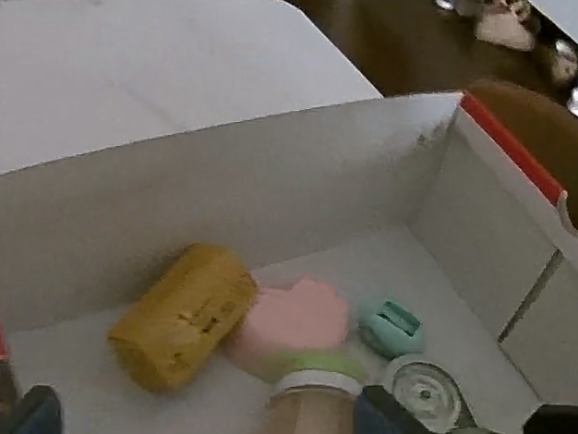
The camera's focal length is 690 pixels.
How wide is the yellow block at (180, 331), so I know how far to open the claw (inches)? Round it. Something like 2 inches.
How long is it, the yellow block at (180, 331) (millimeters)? I make the yellow block at (180, 331) about 78 millimeters.
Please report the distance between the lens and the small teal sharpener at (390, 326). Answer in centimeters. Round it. I'd say 35 centimeters.
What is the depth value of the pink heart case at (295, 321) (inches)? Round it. Around 14 inches.
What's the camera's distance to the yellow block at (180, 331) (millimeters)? I'd estimate 315 millimeters.
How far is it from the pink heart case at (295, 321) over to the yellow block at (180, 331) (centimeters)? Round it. Just about 6 centimeters.
